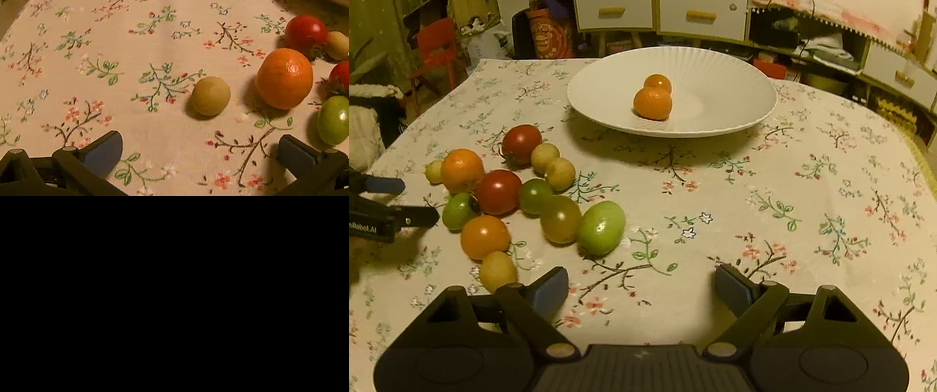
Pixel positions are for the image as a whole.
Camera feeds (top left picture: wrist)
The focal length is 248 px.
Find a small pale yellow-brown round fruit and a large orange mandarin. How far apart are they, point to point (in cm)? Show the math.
Small pale yellow-brown round fruit: at (210, 96), depth ≈ 15.6 cm
Large orange mandarin: at (284, 79), depth ≈ 14.8 cm
Offset in the image plane ≈ 4.7 cm
Depth offset = 15.6 − 14.8 = 0.8 cm
Straight-line distance = √(offset in the image plane² + depth offset²) = √(4.7² + 0.8²) = 4.8 cm
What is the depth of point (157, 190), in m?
0.13
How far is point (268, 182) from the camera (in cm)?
13.5
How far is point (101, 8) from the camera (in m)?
0.26
